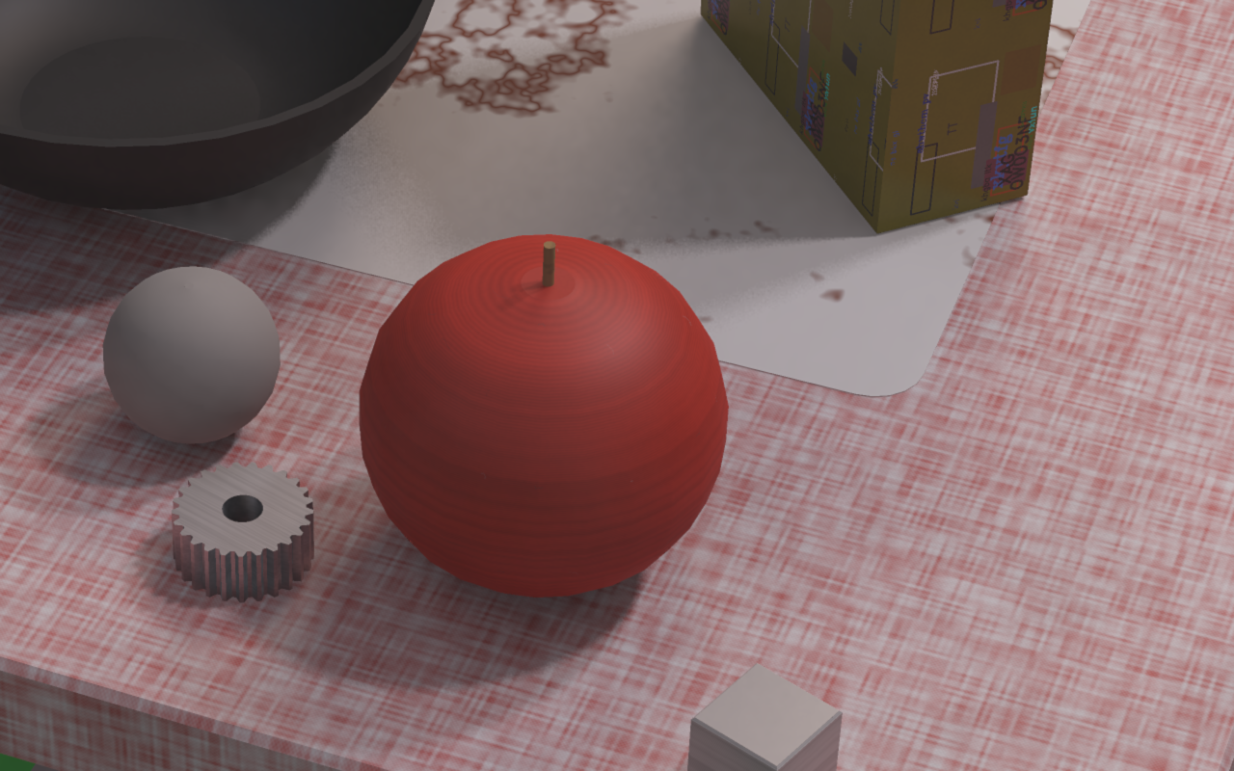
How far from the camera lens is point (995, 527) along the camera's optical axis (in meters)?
0.896

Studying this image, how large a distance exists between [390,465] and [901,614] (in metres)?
0.119

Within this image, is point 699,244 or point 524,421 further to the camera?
point 699,244

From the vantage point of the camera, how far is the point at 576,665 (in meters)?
0.857

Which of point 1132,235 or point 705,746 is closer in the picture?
point 705,746

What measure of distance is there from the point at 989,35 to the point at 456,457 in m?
0.198

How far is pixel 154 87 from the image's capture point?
1004 millimetres

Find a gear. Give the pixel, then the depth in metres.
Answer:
(243, 532), 0.865 metres

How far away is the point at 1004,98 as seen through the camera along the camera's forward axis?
965 mm

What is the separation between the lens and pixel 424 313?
84.2 cm

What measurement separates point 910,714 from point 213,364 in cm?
17.2

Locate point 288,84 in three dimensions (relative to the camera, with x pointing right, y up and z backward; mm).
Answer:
(-83, 76, -1006)

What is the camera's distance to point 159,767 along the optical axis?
2.798ft

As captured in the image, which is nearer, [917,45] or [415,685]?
[415,685]

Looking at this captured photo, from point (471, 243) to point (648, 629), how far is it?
140 mm

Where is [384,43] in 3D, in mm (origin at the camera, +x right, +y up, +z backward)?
(-58, 84, -988)

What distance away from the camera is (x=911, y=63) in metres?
0.944

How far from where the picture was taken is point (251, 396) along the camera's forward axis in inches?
35.04
